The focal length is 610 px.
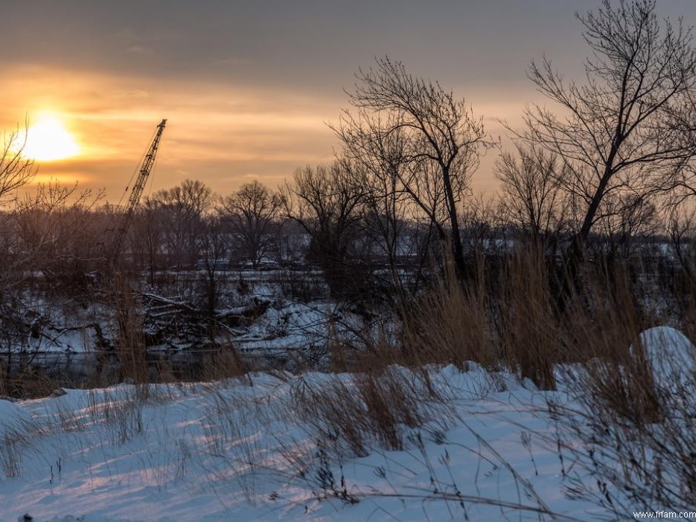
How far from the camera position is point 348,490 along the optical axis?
3381 millimetres

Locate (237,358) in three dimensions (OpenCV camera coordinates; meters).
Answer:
(-1.52, 1.34, 8.46)

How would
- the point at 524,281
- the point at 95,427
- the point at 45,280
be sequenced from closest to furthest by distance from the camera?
the point at 524,281
the point at 95,427
the point at 45,280

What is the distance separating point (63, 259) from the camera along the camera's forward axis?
1731cm

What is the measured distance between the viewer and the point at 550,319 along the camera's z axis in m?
4.83

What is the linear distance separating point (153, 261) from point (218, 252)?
771 inches

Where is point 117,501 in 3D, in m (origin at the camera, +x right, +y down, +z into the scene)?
(-1.51, 1.57, 4.00)

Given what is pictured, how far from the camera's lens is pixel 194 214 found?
250 ft

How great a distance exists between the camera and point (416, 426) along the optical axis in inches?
157

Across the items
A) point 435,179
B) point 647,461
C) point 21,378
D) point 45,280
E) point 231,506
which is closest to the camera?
point 647,461

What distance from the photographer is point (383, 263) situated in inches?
645

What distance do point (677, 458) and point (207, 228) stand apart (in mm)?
70662

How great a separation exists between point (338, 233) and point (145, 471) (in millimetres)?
17510

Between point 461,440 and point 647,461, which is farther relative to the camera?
point 461,440

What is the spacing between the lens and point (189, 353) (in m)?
24.5

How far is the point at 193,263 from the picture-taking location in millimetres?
42336

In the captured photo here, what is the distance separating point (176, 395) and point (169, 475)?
334 centimetres

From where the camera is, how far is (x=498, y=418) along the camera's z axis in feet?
12.7

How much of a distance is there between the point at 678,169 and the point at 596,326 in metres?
11.5

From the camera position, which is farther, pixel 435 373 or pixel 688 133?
pixel 688 133

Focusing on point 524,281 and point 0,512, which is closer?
point 0,512

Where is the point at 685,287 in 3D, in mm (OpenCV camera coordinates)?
(2528, 201, 4587)

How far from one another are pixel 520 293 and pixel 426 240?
11655 millimetres
